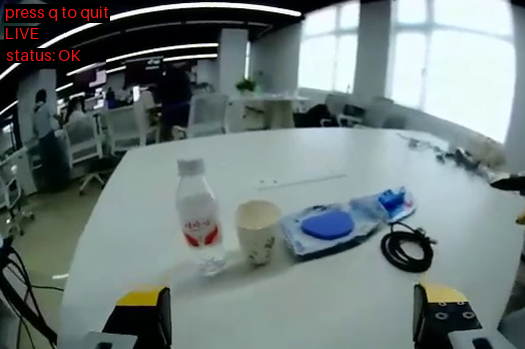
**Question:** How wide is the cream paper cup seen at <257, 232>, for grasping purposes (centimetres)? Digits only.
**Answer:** 5

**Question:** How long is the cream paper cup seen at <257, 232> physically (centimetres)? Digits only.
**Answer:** 10

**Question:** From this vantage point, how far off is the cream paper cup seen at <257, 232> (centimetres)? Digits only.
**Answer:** 28

